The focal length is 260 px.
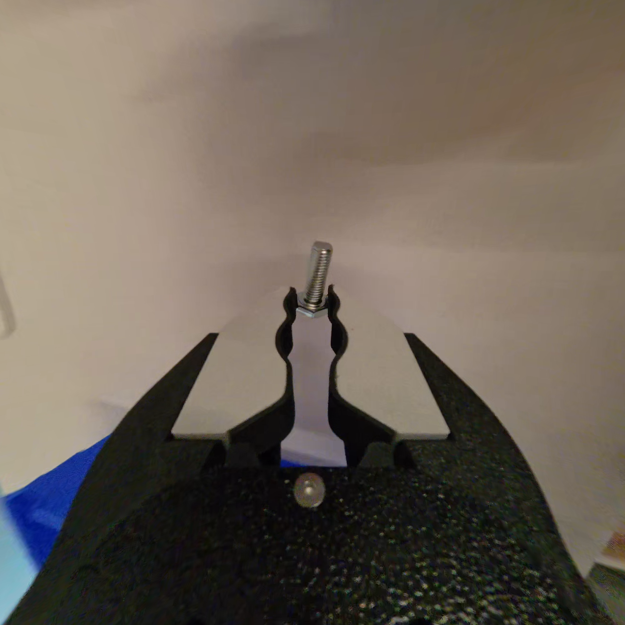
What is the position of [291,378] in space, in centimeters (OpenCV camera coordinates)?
(-0.6, 2.0, 7.8)

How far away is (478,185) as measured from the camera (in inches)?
5.76

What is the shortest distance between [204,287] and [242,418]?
0.168m

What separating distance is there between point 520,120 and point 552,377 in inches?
5.94

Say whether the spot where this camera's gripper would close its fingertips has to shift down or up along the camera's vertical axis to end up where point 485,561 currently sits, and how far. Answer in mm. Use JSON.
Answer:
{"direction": "down", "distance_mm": 50}

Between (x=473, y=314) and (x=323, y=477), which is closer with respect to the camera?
(x=323, y=477)

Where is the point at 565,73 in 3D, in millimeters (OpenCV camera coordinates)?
(120, -113, 124)

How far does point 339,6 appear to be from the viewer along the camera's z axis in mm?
138

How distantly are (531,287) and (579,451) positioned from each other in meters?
0.123

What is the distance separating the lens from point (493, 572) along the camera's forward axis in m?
0.041

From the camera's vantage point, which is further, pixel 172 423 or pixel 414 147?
pixel 414 147

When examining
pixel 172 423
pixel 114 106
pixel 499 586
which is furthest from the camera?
pixel 114 106

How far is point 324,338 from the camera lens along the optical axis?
0.200m

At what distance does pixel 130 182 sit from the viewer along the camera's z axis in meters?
0.200

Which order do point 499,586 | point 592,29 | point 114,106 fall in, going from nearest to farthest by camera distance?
point 499,586 → point 592,29 → point 114,106

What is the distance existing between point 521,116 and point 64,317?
39.5 centimetres

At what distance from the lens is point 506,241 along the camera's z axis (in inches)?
5.94

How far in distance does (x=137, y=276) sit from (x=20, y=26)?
182mm

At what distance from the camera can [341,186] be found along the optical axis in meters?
0.164

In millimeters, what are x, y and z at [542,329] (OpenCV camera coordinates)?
(141, 10, 160)

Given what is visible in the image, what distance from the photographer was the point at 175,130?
0.179 meters

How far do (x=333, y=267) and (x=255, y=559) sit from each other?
0.158 meters

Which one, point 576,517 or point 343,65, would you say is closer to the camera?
point 343,65

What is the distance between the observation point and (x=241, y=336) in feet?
0.310

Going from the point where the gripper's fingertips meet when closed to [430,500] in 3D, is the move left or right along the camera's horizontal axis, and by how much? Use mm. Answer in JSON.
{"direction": "right", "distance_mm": 22}

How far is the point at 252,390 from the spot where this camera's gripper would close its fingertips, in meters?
0.078

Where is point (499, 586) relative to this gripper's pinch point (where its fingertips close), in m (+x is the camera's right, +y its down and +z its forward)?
(0.028, 0.051, -0.104)
